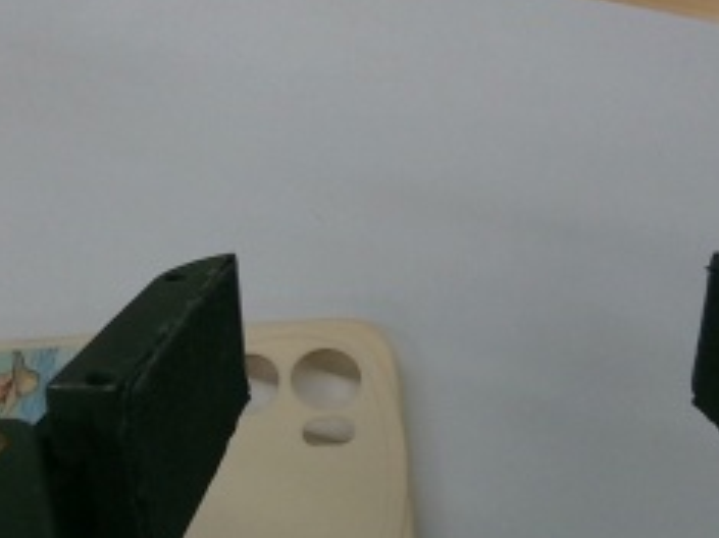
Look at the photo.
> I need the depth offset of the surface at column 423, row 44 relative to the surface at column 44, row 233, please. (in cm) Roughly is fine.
6 centimeters
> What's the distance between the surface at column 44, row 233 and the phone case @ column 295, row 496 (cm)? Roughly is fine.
12 centimeters
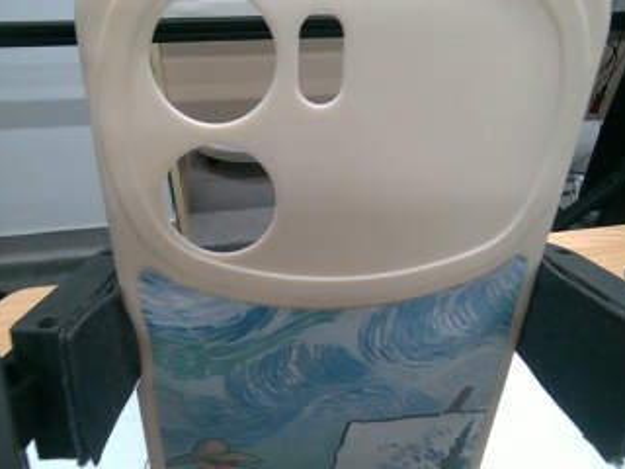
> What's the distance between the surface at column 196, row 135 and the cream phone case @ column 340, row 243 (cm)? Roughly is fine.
3 centimeters
